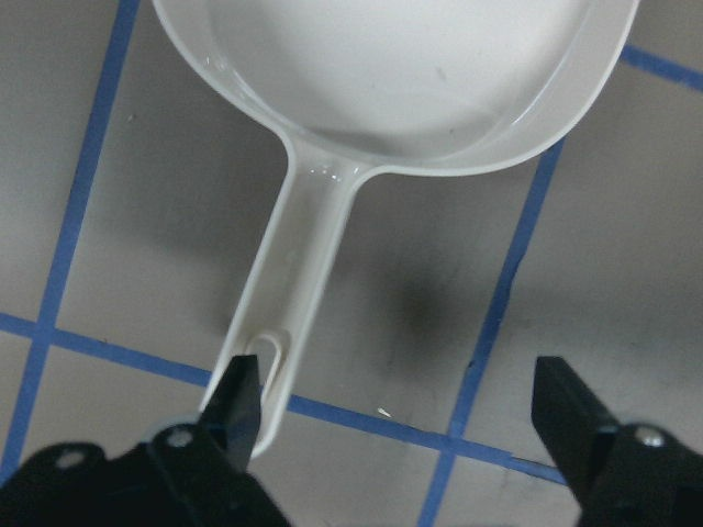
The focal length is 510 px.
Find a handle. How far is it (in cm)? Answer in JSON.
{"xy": [283, 288], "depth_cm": 21.1}
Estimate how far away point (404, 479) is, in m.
0.264
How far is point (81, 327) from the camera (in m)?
0.250
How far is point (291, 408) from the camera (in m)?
0.259
